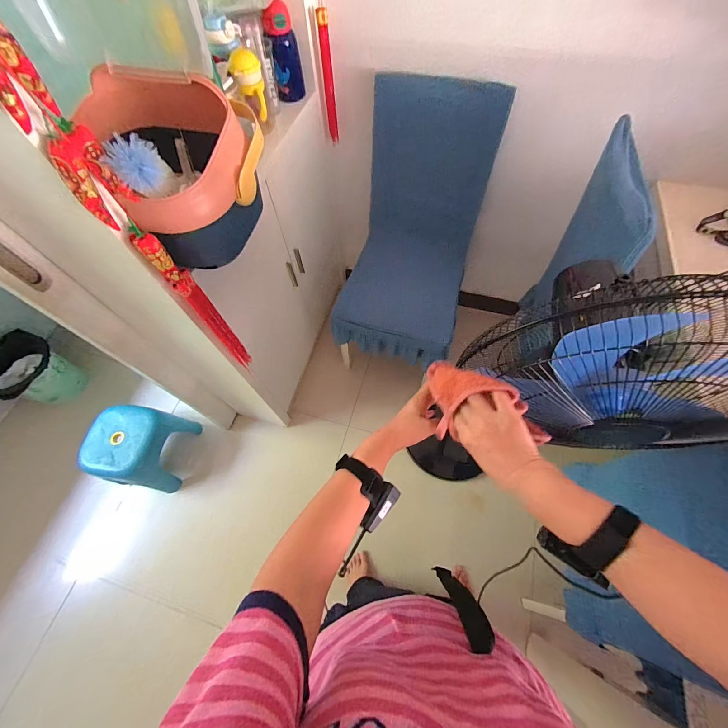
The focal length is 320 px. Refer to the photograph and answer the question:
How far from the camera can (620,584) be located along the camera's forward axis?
11.45 inches

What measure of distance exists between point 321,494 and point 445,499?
103.8 centimetres

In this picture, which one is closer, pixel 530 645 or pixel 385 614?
pixel 385 614

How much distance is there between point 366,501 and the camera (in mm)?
403

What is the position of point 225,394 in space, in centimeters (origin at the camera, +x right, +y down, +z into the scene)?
(-55.0, 12.0, 127.1)

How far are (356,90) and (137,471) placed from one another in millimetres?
1514

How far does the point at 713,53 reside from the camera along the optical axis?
34.16 inches

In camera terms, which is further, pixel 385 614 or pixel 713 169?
pixel 713 169

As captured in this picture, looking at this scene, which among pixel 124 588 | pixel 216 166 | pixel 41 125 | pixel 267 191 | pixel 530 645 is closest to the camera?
pixel 41 125

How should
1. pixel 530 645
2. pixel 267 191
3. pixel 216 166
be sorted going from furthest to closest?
pixel 530 645, pixel 267 191, pixel 216 166

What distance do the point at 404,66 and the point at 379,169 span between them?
0.310m

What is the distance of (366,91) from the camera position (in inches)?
41.80

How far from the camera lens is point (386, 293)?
1.246 m

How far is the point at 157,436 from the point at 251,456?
41.3 centimetres

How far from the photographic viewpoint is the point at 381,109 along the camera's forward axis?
38.48 inches

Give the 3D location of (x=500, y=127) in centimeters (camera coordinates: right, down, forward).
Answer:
(39.5, -68.5, 92.4)

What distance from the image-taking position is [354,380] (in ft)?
4.888

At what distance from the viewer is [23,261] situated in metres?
0.563

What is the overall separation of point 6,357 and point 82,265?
1074 mm

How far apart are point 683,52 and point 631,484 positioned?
3.898ft

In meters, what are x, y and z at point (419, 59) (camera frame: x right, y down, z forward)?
(0.180, -0.982, 1.028)

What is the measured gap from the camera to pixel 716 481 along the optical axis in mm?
511

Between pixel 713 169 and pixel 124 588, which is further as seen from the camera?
pixel 124 588
